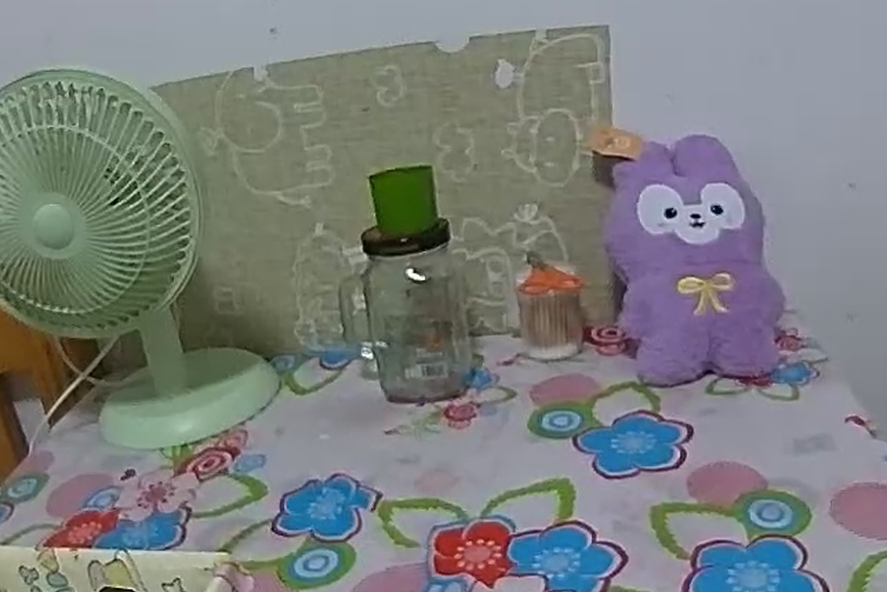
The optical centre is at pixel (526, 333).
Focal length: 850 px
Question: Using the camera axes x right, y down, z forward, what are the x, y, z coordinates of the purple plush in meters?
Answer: (0.143, -0.041, 0.664)

